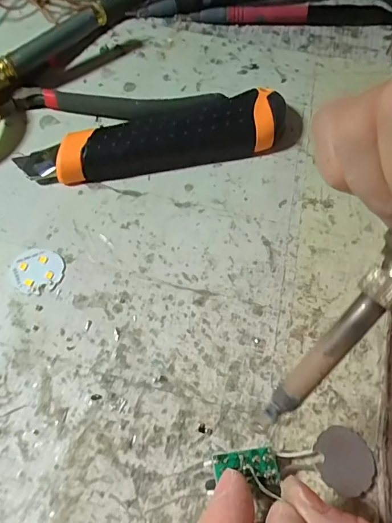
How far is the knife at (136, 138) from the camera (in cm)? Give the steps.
Edge pixels: (23, 102), (283, 99)
Real span across the line of sight ~ 14.4 cm
Span in pixels = sqrt((283 - 23)**2 + (102 - 99)**2) = 260 px
Focal length ~ 410 px
Distance from the camera = focal length * real span / span in pixels = 410 * 14.4 / 260 = 22.7 cm
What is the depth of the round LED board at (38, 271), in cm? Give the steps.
Edge pixels: (11, 271), (65, 271)
Real span across the line of sight ~ 2.6 cm
Span in pixels = 65 - 11 = 54 px
Distance from the camera = focal length * real span / span in pixels = 410 * 2.6 / 54 = 19.7 cm
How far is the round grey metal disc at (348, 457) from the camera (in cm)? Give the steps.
Edge pixels: (344, 426), (344, 496)
Real span across the line of sight ~ 2.8 cm
Span in pixels = 496 - 426 = 70 px
Distance from the camera = focal length * real span / span in pixels = 410 * 2.8 / 70 = 16.4 cm
